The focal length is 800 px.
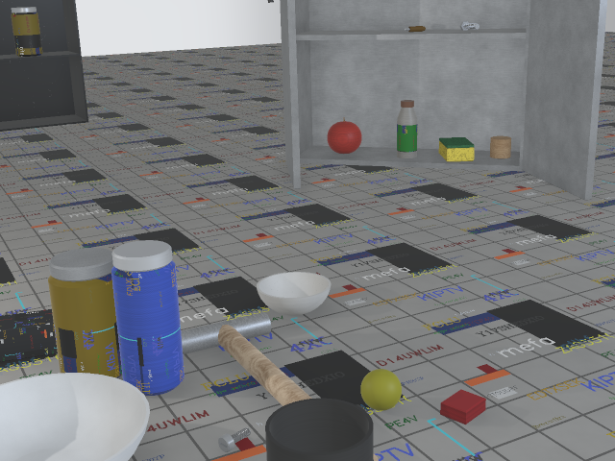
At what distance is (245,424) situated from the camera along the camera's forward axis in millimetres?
762

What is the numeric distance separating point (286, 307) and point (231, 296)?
0.401 ft

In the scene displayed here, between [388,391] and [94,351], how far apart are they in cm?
30.5

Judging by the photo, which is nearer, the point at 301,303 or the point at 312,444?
the point at 312,444

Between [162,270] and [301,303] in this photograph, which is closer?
[162,270]

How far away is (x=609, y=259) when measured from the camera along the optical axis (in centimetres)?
117.1

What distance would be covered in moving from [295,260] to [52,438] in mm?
537

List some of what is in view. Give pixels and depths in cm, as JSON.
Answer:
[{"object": "jar", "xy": [148, 316], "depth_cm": 78.9}, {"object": "block", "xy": [462, 406], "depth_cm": 75.3}, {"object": "bolt", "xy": [230, 440], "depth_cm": 71.2}, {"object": "bowl", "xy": [293, 289], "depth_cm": 105.7}]

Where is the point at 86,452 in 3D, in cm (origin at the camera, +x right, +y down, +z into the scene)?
(-19.8, 19.8, 71.5)

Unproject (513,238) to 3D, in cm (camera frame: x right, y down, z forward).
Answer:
(32.8, 1.3, 127.8)

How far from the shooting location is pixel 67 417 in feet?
2.46

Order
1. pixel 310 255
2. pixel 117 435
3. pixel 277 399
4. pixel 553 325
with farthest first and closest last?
pixel 310 255 > pixel 553 325 > pixel 277 399 > pixel 117 435

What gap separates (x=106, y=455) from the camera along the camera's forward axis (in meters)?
0.71

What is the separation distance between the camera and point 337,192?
5.214 feet

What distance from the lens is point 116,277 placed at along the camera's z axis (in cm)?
78.5

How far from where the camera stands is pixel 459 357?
88.3 centimetres

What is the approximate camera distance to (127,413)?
0.73 m

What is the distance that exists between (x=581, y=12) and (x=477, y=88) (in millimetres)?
430
